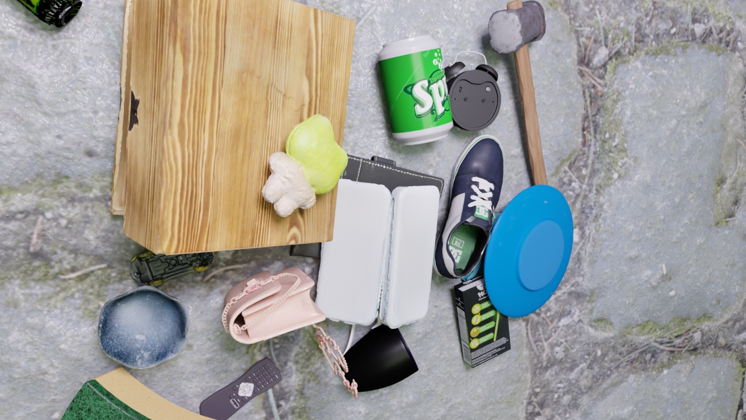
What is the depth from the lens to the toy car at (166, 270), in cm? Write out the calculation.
Edges: (130, 265), (208, 267)
Real size parallel to the image plane: about 10.4 cm
Size in the image = sqrt((208 - 130)^2 + (267 - 265)^2) = 78 px
Focal length: about 530 px
Depth = focal length * real size / size in the image = 530 * 10.4 / 78 = 70.7 cm
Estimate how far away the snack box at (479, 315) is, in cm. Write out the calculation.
Edges: (477, 275), (488, 360)
Real size parallel to the image plane: about 14.1 cm
Size in the image = sqrt((488 - 477)^2 + (360 - 275)^2) = 86 px
Depth = focal length * real size / size in the image = 530 * 14.1 / 86 = 86.9 cm
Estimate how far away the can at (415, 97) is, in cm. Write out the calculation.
Edges: (406, 39), (424, 143)
Real size parallel to the image plane: about 15.0 cm
Size in the image = sqrt((424 - 406)^2 + (143 - 39)^2) = 106 px
Depth = focal length * real size / size in the image = 530 * 15.0 / 106 = 75.0 cm
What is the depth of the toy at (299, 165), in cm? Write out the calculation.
Edges: (264, 199), (333, 130)
Real size parallel to the image plane: about 10.8 cm
Size in the image = sqrt((333 - 264)^2 + (199 - 130)^2) = 98 px
Depth = focal length * real size / size in the image = 530 * 10.8 / 98 = 58.4 cm
